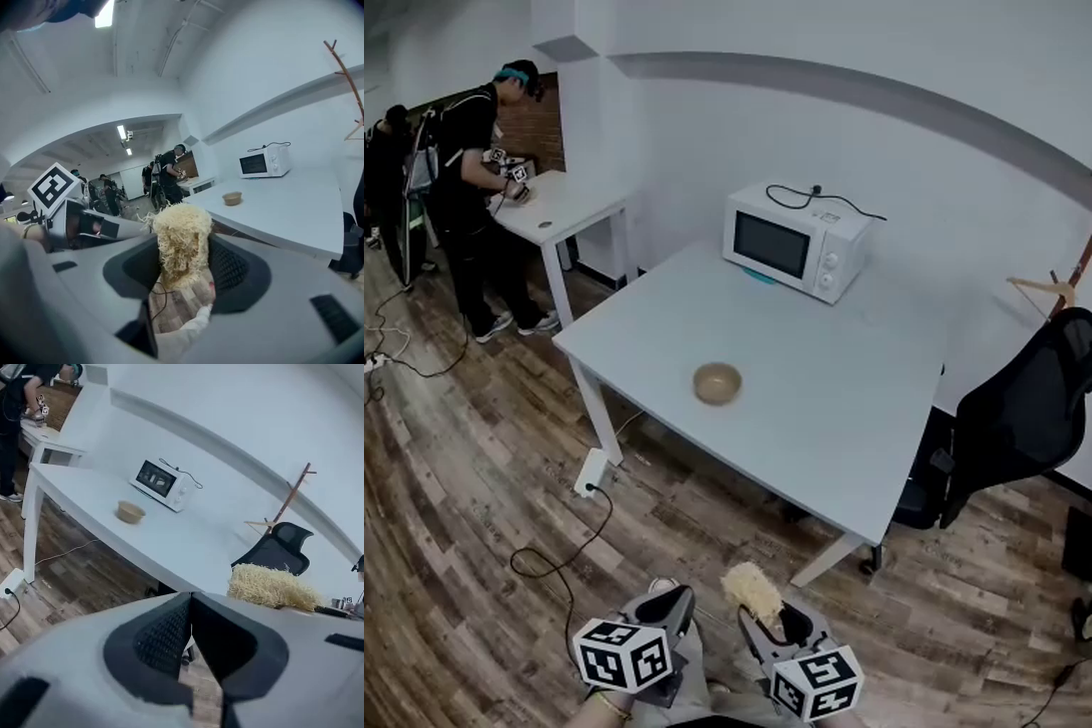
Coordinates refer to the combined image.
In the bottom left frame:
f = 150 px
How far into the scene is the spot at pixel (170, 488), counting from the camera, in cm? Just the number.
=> 96
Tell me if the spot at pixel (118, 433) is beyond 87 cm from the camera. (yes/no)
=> yes
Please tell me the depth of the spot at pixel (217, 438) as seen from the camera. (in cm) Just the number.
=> 114
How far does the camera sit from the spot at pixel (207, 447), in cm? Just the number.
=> 121
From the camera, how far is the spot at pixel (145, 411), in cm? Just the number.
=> 118
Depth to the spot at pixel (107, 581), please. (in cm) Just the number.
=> 118
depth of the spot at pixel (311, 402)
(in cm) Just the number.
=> 75
